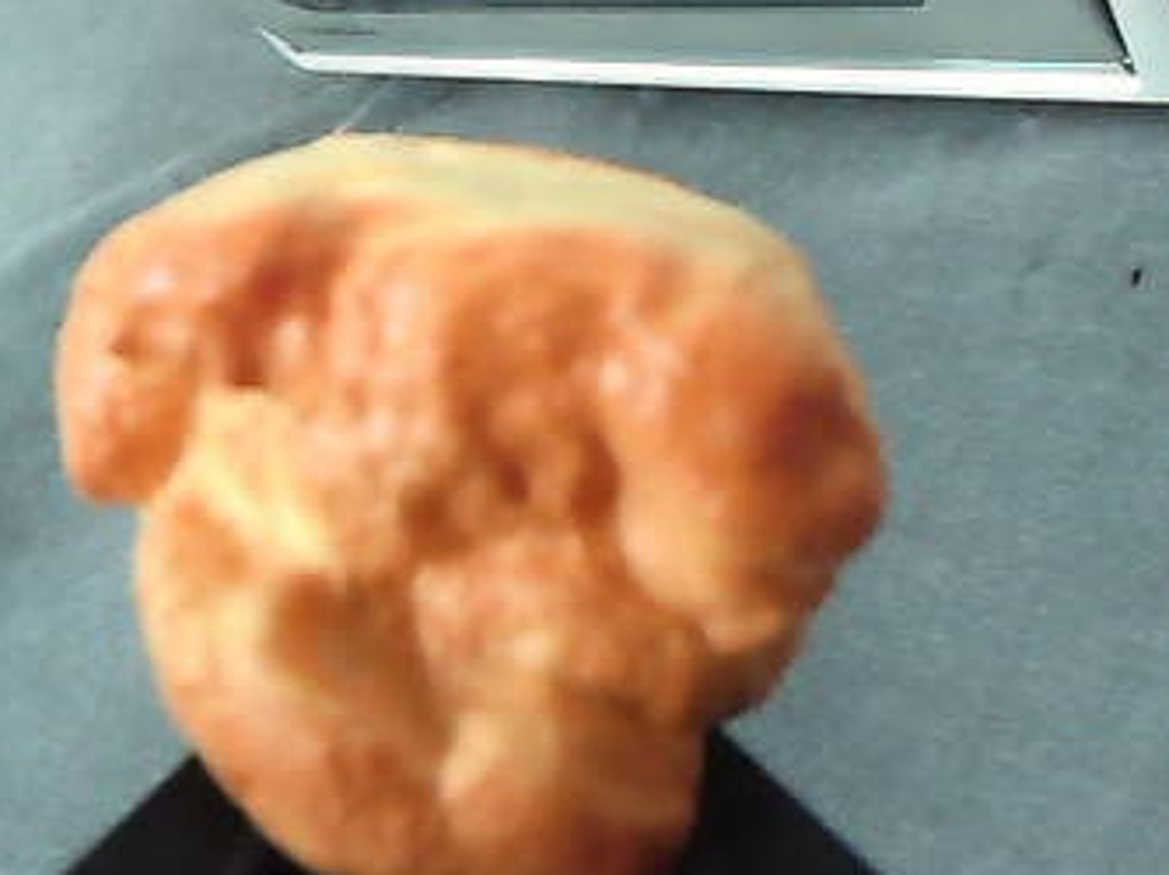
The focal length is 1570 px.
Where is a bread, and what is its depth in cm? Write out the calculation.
Pixel: (463, 537)
Edges: (79, 279), (770, 685)
Size in the image = √((770 - 79)² + (685 - 279)²) = 801 px
True size ≈ 4.4 cm
Distance from the camera = focal length · true size / size in the image = 1570 · 4.4 / 801 = 8.6 cm
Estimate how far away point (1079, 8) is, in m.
0.355
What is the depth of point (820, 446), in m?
0.082
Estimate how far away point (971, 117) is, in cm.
42.8
